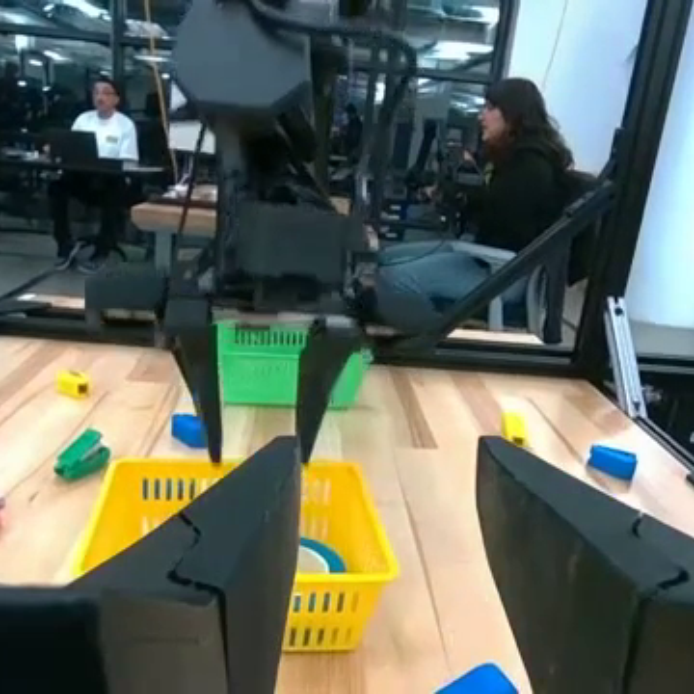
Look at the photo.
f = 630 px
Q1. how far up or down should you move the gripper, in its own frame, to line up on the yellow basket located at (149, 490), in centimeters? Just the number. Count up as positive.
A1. -15.2

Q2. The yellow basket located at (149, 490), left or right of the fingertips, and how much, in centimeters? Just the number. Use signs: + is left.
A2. 12.4

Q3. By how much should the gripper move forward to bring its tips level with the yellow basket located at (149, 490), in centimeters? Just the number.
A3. 23.0

